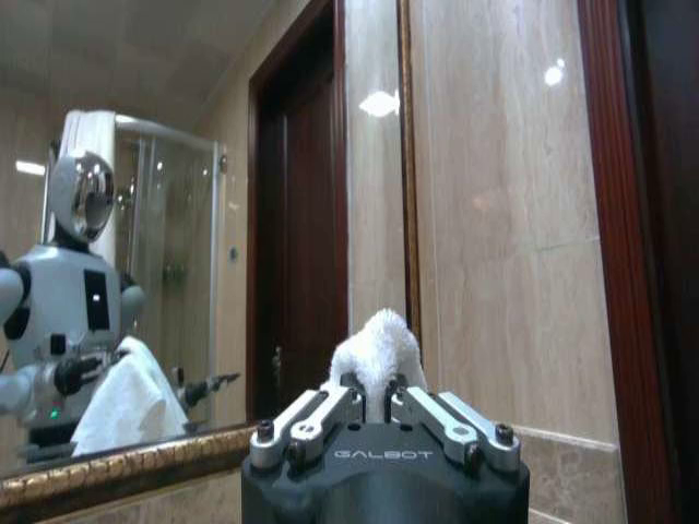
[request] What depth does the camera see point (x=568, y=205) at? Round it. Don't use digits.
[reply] seventy-two centimetres
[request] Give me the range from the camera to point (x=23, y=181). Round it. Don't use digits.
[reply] two hundred four centimetres
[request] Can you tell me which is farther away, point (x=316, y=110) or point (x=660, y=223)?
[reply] point (x=316, y=110)
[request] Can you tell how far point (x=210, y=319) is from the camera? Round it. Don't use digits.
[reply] one hundred ninety-three centimetres
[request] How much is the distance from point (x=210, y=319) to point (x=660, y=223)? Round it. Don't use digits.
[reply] one hundred eighty-six centimetres
